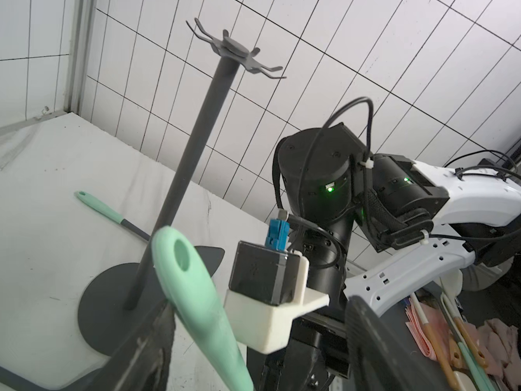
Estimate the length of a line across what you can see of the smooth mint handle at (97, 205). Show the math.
Real span ≈ 10.5 cm
Opposite edges: (77, 191), (121, 221)
Apparent span = √((121 - 77)² + (221 - 191)²) = 53 px
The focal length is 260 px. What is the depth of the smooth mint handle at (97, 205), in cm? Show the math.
Depth = focal length × real span / apparent span = 260 × 10.5 / 53 = 51.5 cm
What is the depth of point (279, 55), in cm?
58.5
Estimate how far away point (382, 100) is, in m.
0.581
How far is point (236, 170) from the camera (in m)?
0.724
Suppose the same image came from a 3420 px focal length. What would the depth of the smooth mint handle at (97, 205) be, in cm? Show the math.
Depth = focal length × real span / apparent span = 3420 × 10.5 / 53 = 677.5 cm
